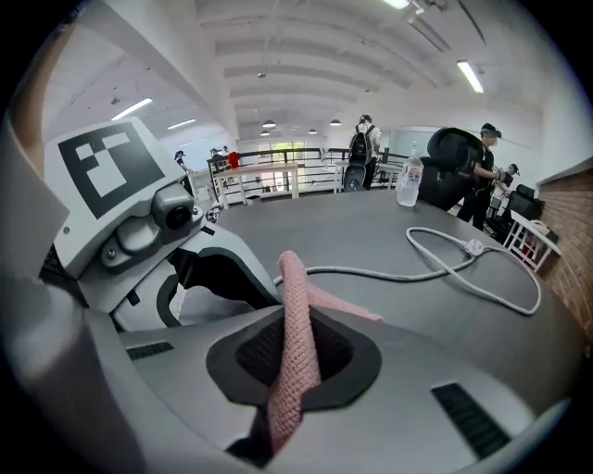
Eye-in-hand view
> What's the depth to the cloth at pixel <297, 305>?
89 millimeters
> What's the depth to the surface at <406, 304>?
144 millimeters
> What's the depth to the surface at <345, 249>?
249 millimeters
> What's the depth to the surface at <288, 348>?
69 millimeters
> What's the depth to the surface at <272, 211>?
419 millimeters
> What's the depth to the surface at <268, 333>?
68 millimeters
